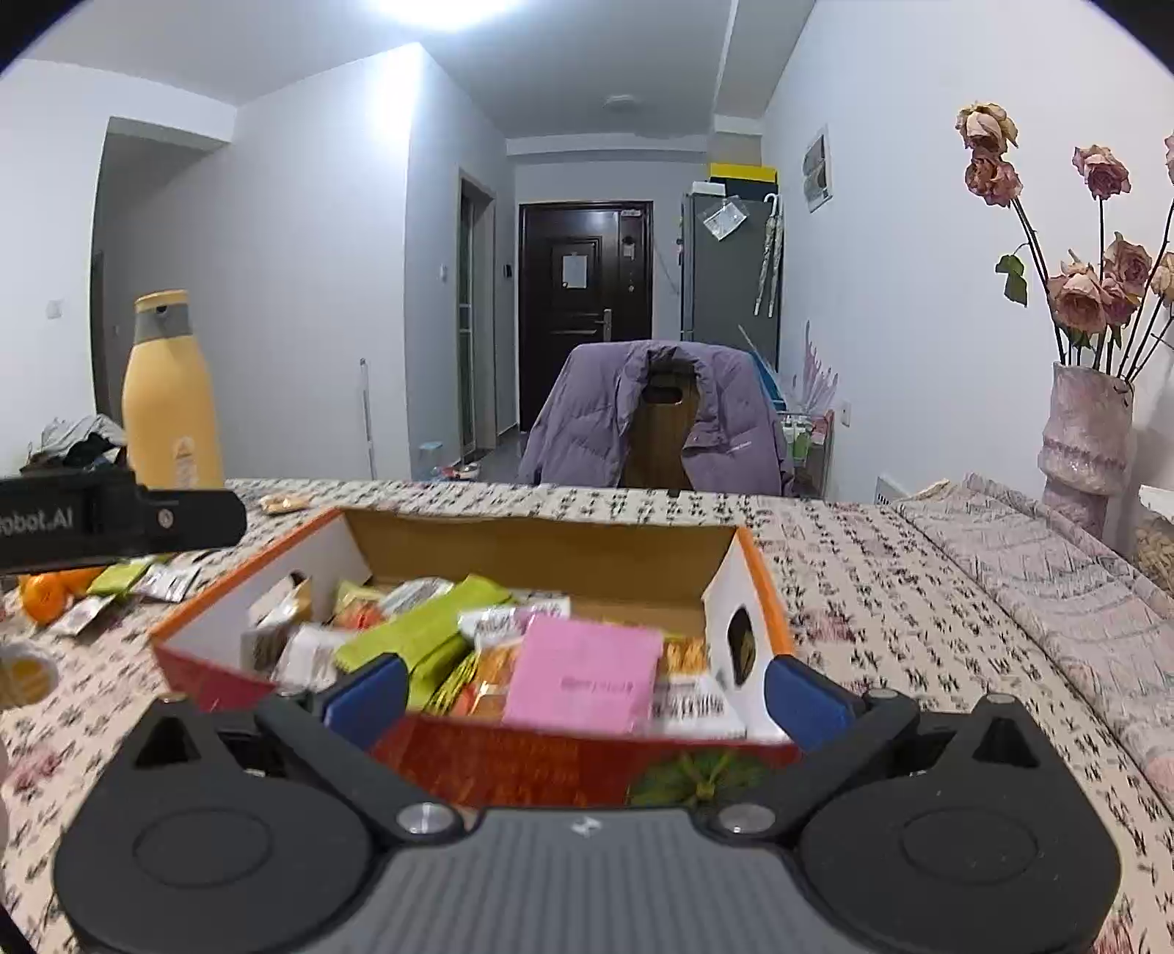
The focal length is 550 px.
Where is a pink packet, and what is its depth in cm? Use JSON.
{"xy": [580, 677], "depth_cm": 23.5}
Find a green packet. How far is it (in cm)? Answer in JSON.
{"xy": [425, 627], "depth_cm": 28.8}
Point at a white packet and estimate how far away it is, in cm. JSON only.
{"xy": [486, 627], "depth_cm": 29.8}
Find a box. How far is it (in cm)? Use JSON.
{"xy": [690, 581], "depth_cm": 41.1}
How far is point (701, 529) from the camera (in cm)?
39.5
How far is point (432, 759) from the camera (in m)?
0.21
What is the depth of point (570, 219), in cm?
424.9
